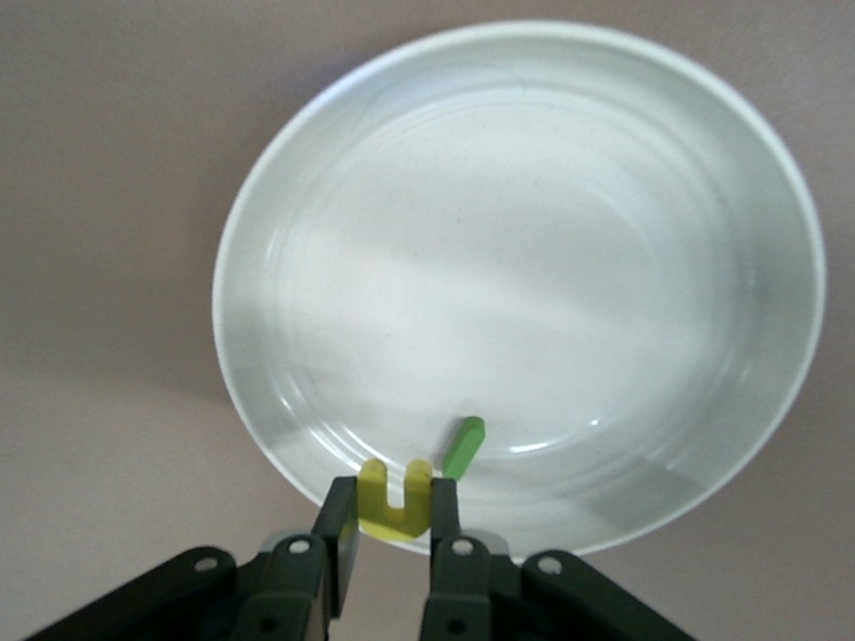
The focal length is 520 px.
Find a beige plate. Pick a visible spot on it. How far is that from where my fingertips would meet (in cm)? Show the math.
Where the fingertips would meet: at (396, 510), depth ≈ 16.4 cm
Beige plate: at (535, 239), depth ≈ 17.8 cm
Forward = object depth - fingertip depth = 17.8 - 16.4 = 1.4 cm
Right of the fingertips ≈ 4.7 cm
Down from the fingertips ≈ -8.8 cm
Distance = sqrt(forward^2 + right^2 + down^2) = sqrt(1.4^2 + 4.7^2 + (-8.8)^2) = 10.1 cm
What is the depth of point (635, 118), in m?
0.153
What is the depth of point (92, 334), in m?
0.208
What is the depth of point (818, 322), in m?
0.160
